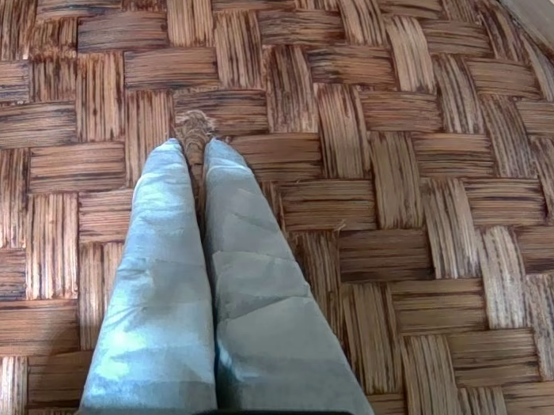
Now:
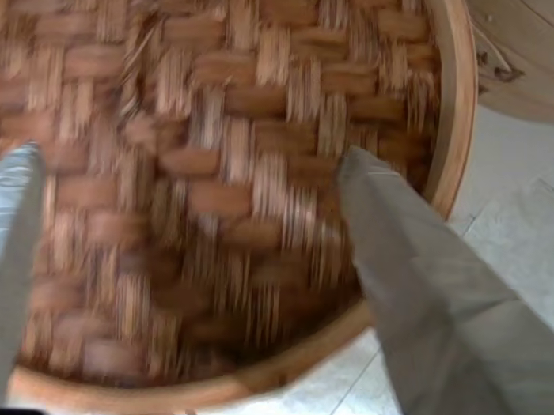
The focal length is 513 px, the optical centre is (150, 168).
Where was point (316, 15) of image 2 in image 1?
[441, 116]
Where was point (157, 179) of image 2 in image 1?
hidden
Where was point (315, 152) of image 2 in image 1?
[488, 325]
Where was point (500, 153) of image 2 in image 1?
out of view
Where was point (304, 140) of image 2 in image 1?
[468, 307]
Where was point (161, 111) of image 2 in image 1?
hidden
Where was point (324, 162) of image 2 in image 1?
[504, 340]
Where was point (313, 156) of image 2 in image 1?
[487, 333]
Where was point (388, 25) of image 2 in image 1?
[538, 122]
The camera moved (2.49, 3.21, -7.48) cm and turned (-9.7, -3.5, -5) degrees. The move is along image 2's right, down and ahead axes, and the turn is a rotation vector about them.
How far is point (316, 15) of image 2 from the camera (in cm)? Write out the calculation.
Match in image 1: (441, 116)
Lens distortion: small
Without the rotation = (441, 116) rotated by (9.7, 3.5, 5) degrees = (501, 51)
Shift in x = 501 - 316 = 185 px
Pixels from centre = 501 - 150 = 351 px
Depth = (focal length * move right - pixels from centre * move ahead) / shift = (513 * 2.49 - 351 * (-7.48)) / 185 = (1277.37 - (-2625.48)) / 185 = 3902.85 / 185 = 21.1 cm
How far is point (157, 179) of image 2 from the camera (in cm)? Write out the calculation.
Match in image 1: hidden, so can't triangulate
Estimated depth ≈ 20.3 cm
